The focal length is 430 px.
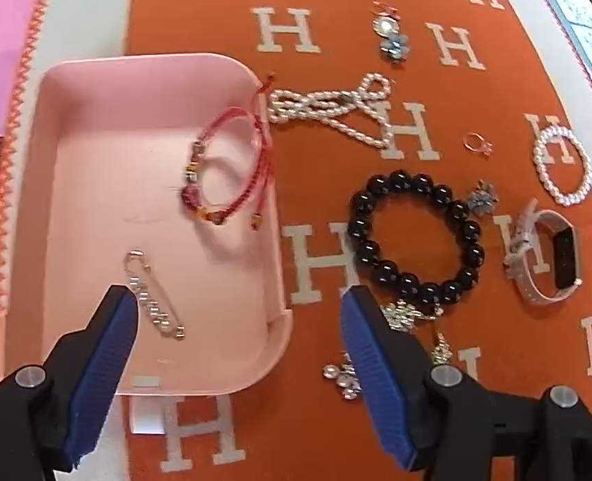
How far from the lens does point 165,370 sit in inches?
8.47

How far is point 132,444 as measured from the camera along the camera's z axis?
0.201m

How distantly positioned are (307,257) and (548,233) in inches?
7.67

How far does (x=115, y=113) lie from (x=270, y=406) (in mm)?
199

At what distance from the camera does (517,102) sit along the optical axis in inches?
12.65

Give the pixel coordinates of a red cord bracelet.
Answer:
[227,164]

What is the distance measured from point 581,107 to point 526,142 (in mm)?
112

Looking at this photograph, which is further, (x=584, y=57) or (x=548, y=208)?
(x=584, y=57)

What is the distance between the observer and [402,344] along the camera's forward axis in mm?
97

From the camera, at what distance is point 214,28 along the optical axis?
28.2 cm

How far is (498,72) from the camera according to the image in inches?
12.85

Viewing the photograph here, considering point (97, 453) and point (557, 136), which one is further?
point (557, 136)

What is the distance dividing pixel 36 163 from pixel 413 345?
211 millimetres

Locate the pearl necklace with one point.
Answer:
(335, 106)

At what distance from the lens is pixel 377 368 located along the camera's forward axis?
94 millimetres

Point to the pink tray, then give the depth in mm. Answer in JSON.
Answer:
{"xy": [141, 129], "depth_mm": 247}

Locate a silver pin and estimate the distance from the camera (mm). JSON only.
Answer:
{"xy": [152, 295], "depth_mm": 222}

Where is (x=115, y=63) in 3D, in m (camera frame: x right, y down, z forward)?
(-0.102, -0.099, 0.211)

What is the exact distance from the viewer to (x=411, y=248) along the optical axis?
26.3cm

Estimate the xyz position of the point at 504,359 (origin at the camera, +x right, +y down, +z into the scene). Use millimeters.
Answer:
(142, 84, 256)

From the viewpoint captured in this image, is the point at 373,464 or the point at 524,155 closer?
the point at 373,464
